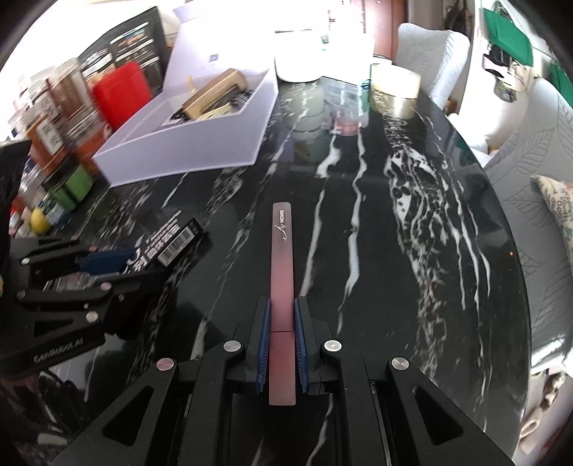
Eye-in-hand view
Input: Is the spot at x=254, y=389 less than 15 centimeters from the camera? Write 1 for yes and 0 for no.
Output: 1
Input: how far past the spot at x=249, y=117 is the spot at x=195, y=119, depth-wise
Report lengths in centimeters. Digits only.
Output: 8.8
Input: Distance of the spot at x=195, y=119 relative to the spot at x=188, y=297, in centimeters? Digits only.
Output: 26.8
